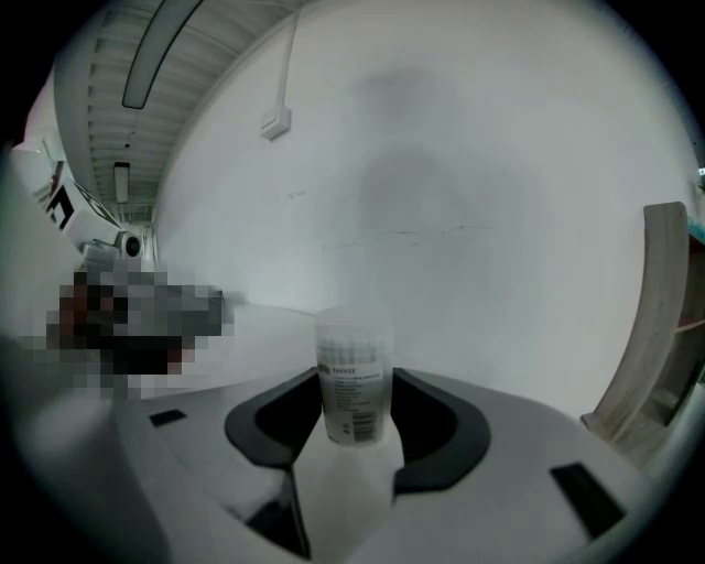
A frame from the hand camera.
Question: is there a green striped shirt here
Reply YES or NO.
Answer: NO

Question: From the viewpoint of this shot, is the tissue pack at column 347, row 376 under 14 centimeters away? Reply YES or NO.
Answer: No tissue pack in view, so I can't say.

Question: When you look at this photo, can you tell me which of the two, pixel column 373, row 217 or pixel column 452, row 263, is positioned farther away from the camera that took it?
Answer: pixel column 373, row 217

